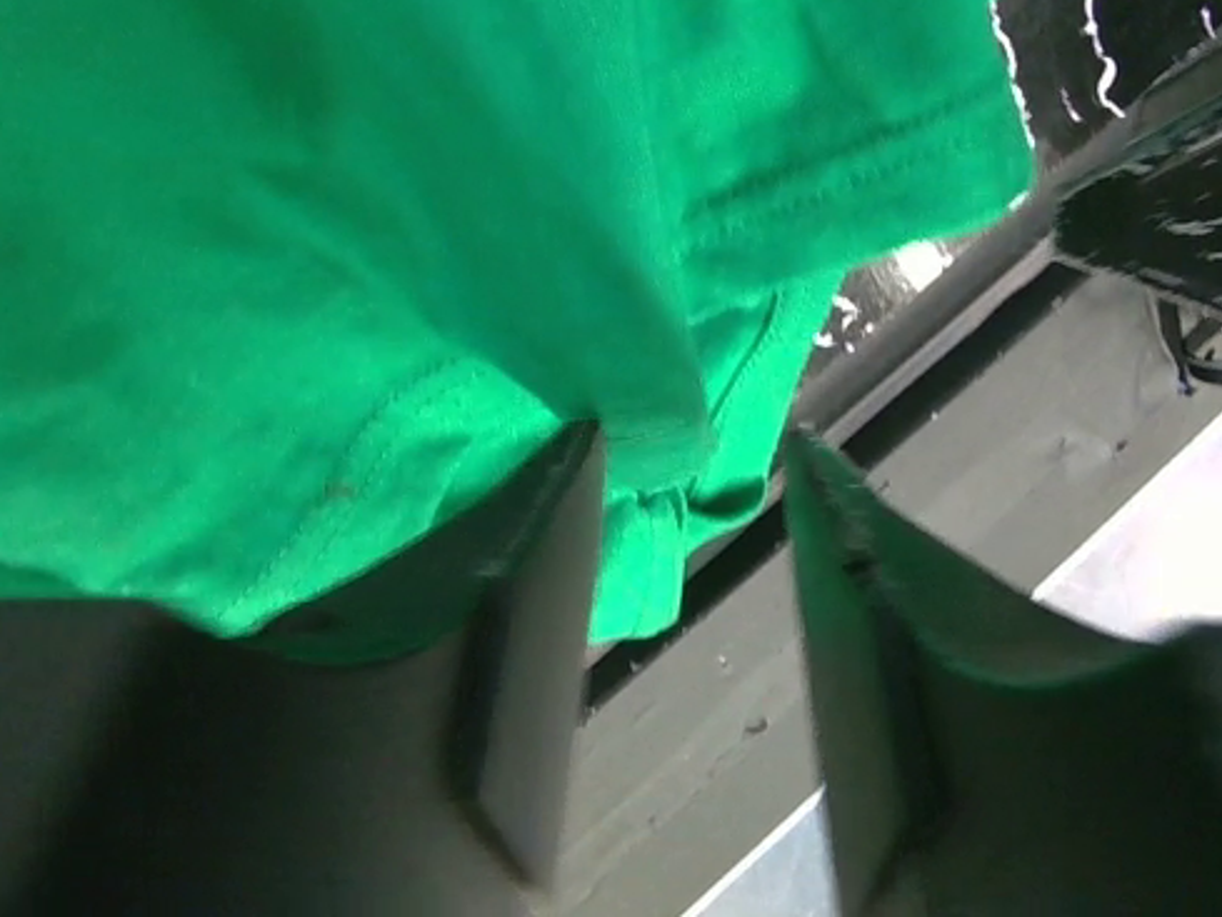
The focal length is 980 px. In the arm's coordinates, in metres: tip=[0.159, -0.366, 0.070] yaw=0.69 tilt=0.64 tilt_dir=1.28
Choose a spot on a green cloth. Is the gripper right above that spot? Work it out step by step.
Green cloth: pixel (411, 93)
Where the gripper would land: (678, 437)
Error right in the picture ~ -0.031 m
Error up in the picture ~ 0.057 m
Picture right, in the arm's axes = (cos(yaw), sin(yaw)) = (cos(0.69), sin(0.69)) = (0.771, 0.637)
Picture up, in the arm's axes = (-sin(yaw), cos(yaw)) = (-0.637, 0.771)
Move = error right * picture right + error up * picture up = -0.031 * (0.771, 0.637) + 0.057 * (-0.637, 0.771) = (-0.060, 0.024) m
Target = tip + move = (0.159, -0.366) + (-0.060, 0.024) = (0.099, -0.342) m
Length of the move = sqrt((-0.060)**2 + 0.024**2) = 0.065 m
Lined up (within 0.02 m)? 0.065 >= 0.02, so no
